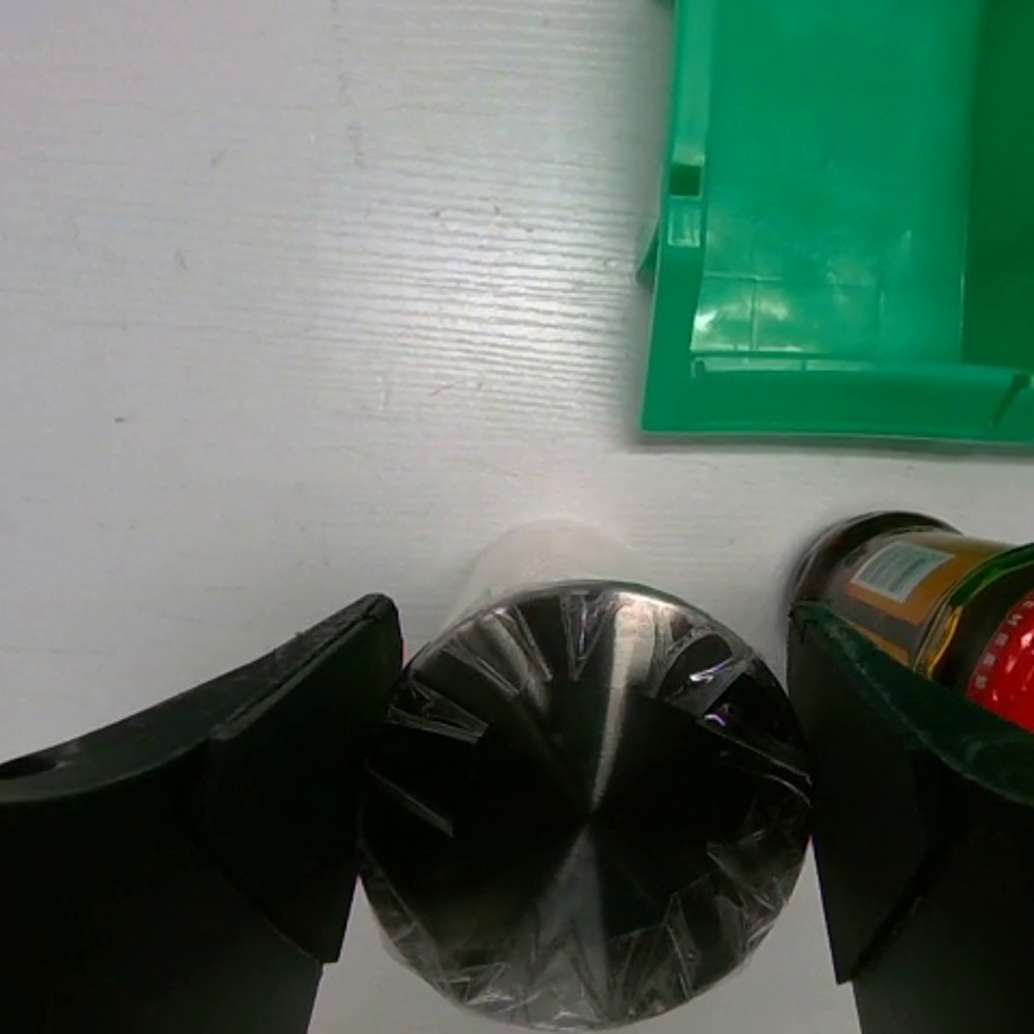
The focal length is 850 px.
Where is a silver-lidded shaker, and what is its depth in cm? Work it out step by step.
Pixel: (587, 798)
Edges: (360, 804), (811, 804)
Span in the image = 811 − 360 = 451 px
Physical span ≈ 6.2 cm
Distance from the camera = focal length × physical span ÷ span in the image = 850 × 6.2 ÷ 451 = 11.7 cm
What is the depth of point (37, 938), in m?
0.061
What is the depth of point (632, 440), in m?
0.274
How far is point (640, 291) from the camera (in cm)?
27.0
